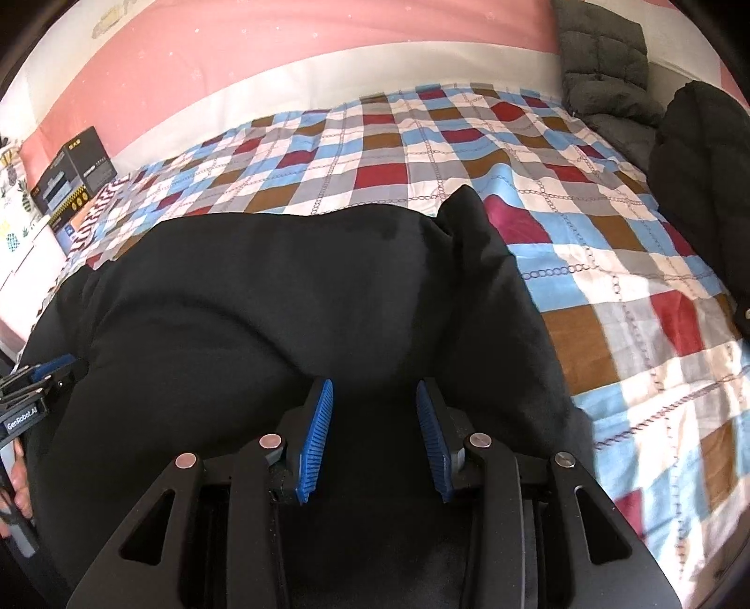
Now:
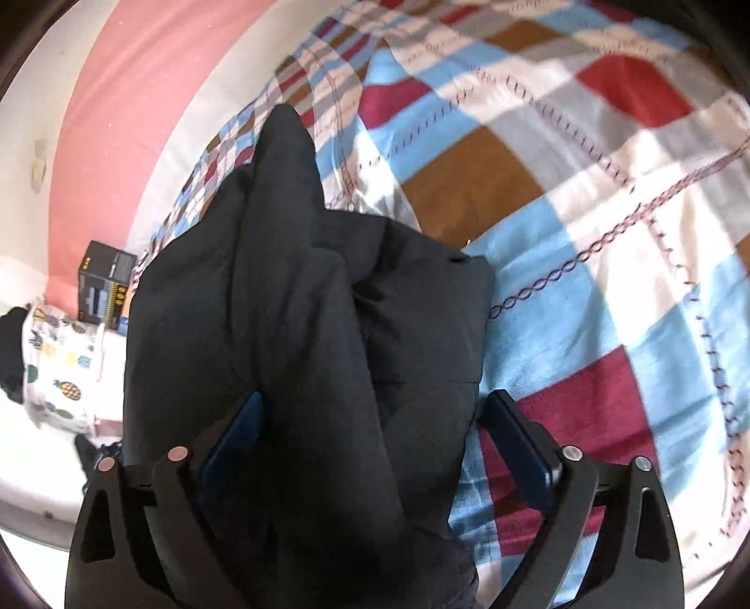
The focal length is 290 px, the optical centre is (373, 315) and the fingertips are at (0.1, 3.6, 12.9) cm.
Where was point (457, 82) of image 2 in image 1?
[571, 249]
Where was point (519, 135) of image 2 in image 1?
[612, 329]
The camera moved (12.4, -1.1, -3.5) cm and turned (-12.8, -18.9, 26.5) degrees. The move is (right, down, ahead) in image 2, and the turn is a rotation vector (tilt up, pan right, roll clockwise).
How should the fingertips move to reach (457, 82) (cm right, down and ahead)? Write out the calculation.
In image 1: (571, 249)
Lens distortion: too large to triangulate
Depth by eye ≈ 16.8 cm
Right of the camera ≈ 6.8 cm
Down from the camera ≈ -18.6 cm
Offset = (right, down, depth) − fingertips = (6.8, -18.6, 16.8) − (0.1, 3.6, 12.9) = (6.7, -22.2, 3.9) cm
Between the fingers? no
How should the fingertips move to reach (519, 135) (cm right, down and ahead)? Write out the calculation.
In image 1: (612, 329)
Lens distortion: too large to triangulate
Depth by eye ≈ 12.6 cm
Right of the camera ≈ 8.3 cm
Down from the camera ≈ -10.3 cm
Offset = (right, down, depth) − fingertips = (8.3, -10.3, 12.6) − (0.1, 3.6, 12.9) = (8.2, -13.9, -0.3) cm
Between the fingers? no
